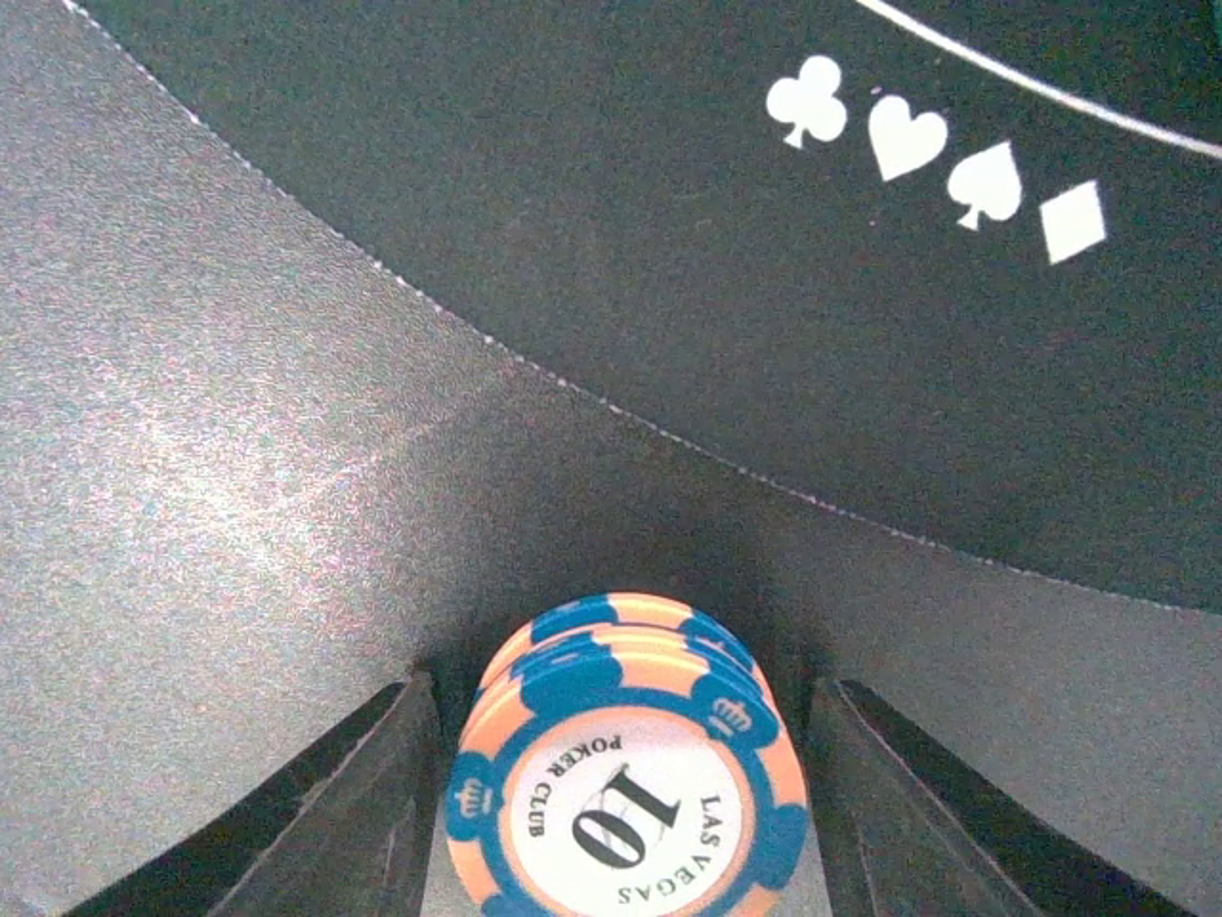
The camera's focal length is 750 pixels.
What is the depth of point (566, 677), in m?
0.077
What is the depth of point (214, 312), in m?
0.087
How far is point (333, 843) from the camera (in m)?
0.062
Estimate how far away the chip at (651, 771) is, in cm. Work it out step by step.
Physical span ~ 3.7 cm
Edge pixels: (453, 769), (801, 773)
Span in pixels = sqrt((801 - 453)**2 + (773 - 769)**2) = 348 px
Distance = focal length * physical span / span in pixels = 750 * 3.7 / 348 = 8.0 cm
